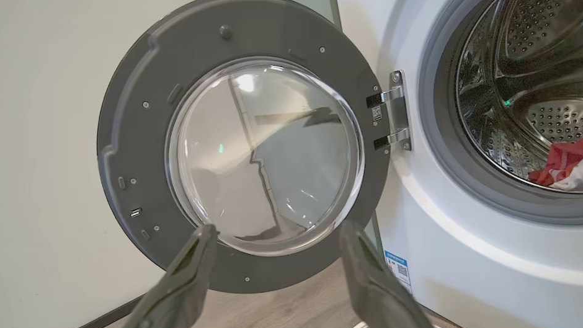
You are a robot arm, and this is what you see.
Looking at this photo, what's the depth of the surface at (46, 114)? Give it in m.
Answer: 0.870 metres.
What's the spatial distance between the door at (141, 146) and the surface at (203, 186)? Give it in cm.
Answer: 9.8 centimetres.
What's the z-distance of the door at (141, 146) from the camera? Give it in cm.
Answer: 38.9 centimetres.
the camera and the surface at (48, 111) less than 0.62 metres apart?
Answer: No.
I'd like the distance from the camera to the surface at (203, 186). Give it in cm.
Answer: 42.8 centimetres.
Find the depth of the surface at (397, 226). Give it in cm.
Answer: 65.9 centimetres.
